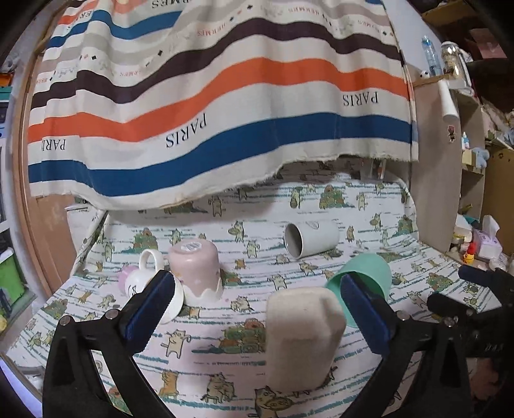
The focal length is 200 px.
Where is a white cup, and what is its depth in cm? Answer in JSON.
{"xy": [310, 240], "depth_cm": 40.2}
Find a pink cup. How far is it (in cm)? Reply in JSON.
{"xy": [198, 268], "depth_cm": 27.3}
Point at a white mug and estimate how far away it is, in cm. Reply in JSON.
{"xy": [140, 279], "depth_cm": 23.2}
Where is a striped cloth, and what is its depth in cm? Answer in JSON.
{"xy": [218, 106], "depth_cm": 33.7}
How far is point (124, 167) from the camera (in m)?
0.37
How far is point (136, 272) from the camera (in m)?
0.25
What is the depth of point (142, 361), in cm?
16.8
